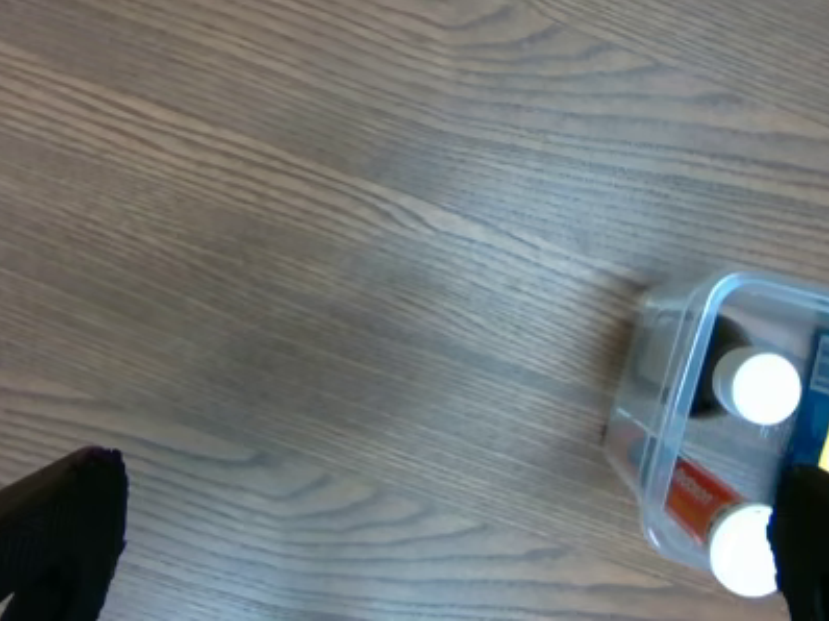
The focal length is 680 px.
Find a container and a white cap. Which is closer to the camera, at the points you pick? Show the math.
Container: pixel (773, 321), depth ≈ 39.8 cm
White cap: pixel (757, 378), depth ≈ 27.6 cm
Compare the depths: 27.6 < 39.8
Answer: white cap
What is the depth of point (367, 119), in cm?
37.8
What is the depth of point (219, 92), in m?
0.371
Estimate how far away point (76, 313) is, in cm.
36.4
